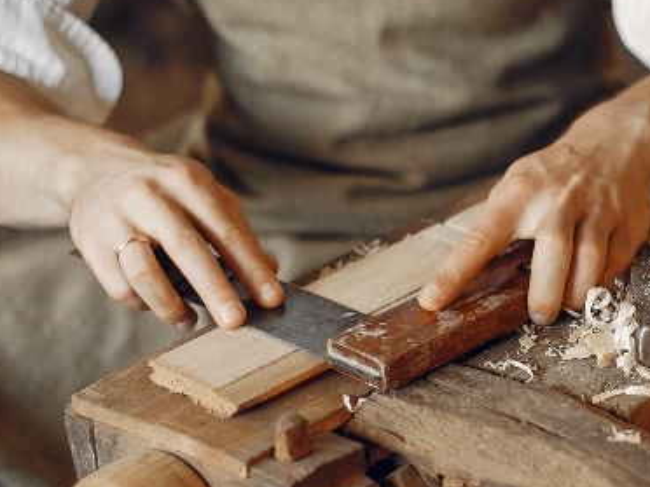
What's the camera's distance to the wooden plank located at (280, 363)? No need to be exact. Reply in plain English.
I'd estimate 1.3 m.
